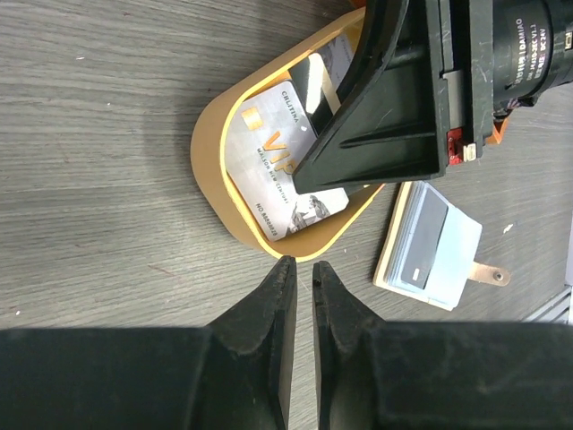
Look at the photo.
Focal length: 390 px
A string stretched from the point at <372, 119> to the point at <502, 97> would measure 0.067 m.
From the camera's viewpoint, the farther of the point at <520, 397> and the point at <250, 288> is the point at <250, 288>.
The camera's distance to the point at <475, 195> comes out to 0.427 m.
